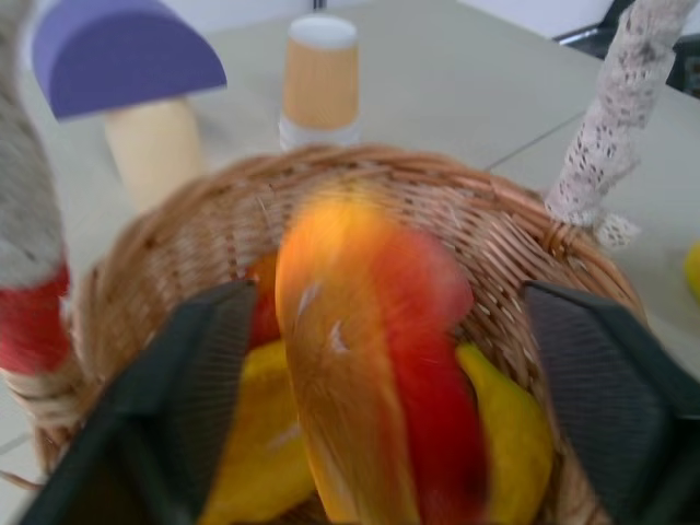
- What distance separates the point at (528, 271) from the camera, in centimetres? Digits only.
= 19.5
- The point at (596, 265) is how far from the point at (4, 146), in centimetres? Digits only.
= 18.2
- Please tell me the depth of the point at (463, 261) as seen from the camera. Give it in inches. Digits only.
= 8.9
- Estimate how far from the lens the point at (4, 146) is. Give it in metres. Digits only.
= 0.071
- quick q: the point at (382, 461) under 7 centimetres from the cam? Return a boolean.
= false
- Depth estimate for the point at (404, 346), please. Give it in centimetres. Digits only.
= 10.2
